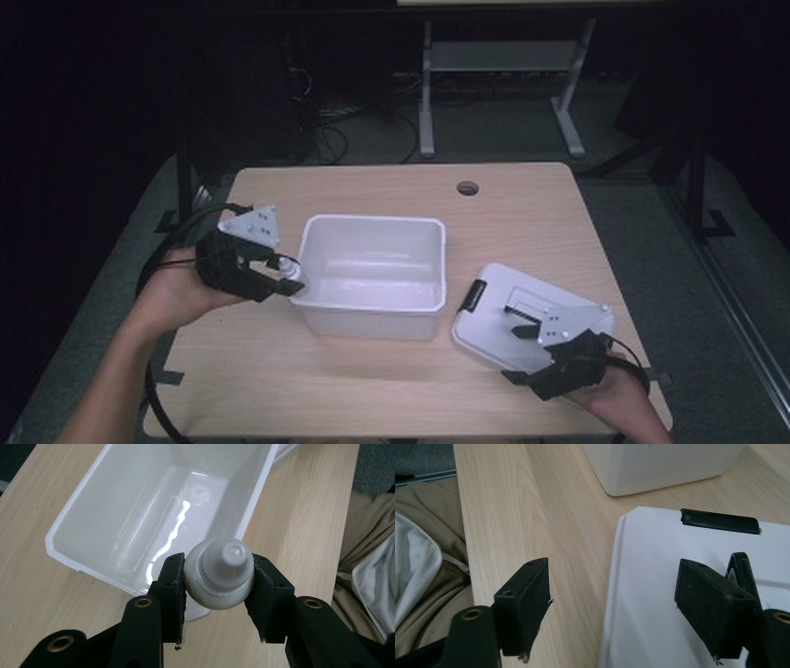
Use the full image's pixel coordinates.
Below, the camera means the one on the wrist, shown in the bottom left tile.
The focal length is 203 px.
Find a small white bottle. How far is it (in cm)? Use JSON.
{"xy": [220, 574], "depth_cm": 7.9}
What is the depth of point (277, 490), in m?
0.336
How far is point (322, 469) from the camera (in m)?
0.340
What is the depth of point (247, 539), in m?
0.316
